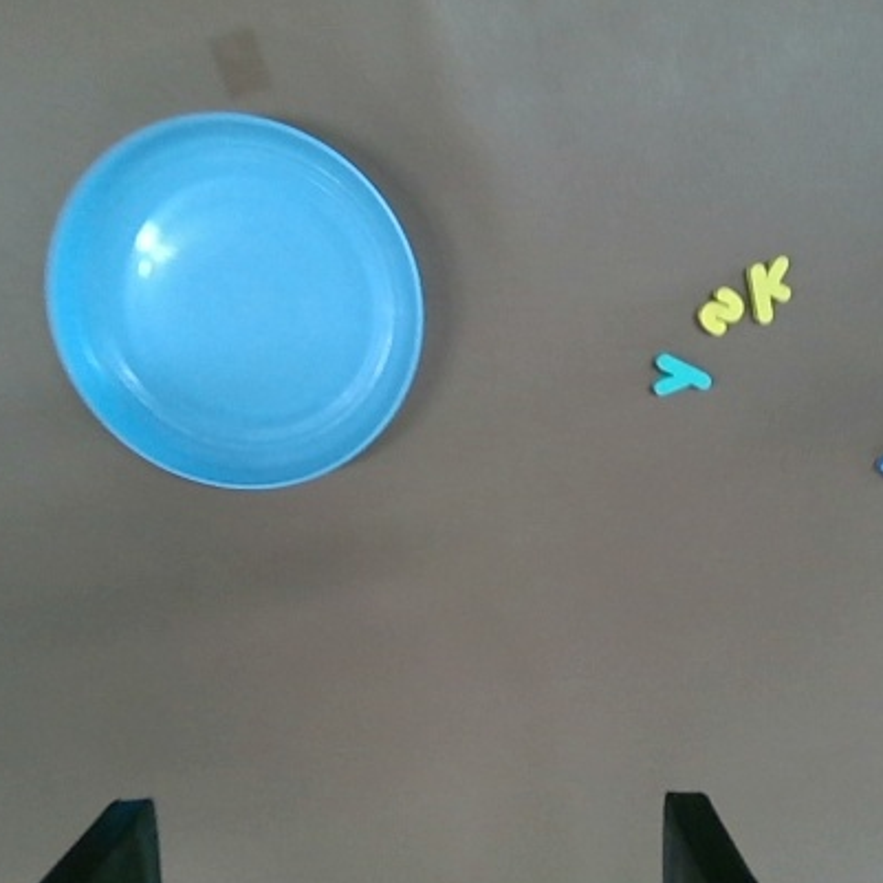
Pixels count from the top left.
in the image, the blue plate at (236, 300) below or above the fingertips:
above
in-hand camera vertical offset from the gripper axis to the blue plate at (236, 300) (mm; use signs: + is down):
-139
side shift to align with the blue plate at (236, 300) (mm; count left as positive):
119
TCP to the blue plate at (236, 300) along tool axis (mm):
320
